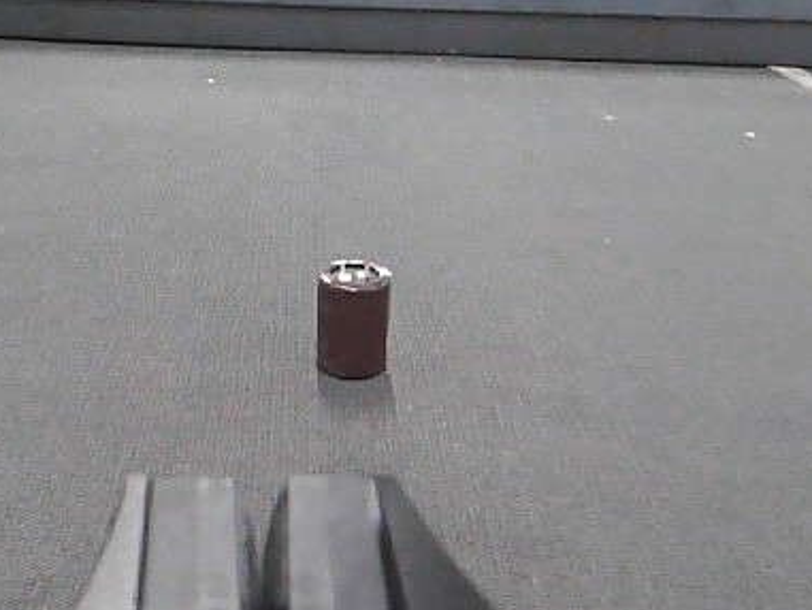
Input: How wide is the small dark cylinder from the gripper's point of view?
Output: 2.8 cm
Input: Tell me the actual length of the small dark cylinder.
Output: 4.8 cm
